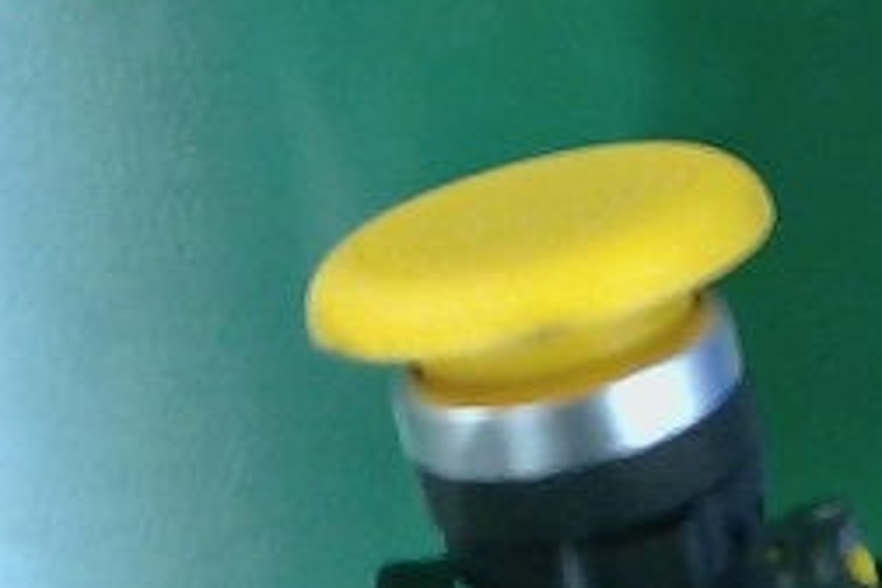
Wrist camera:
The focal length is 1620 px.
How long is the yellow button @ [537, 278] please?
Approximately 43 mm
How much distance separates the camera from the yellow button @ [537, 278]?
Approximately 138 mm
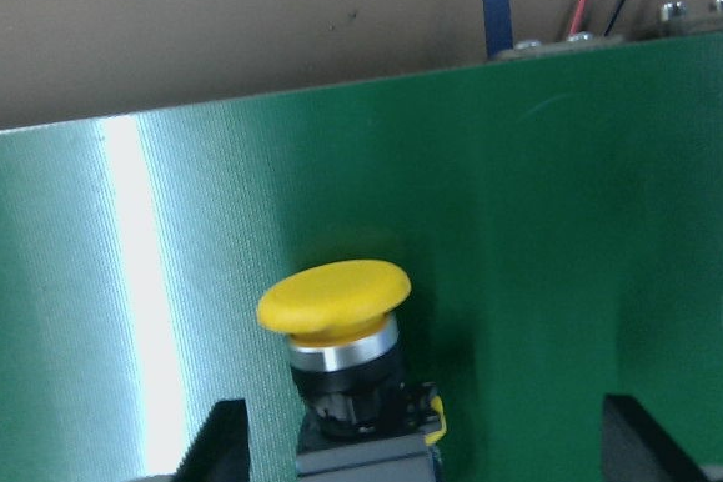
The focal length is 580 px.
How much distance separates the camera from the yellow button @ [332, 304]?
Approximately 142 mm
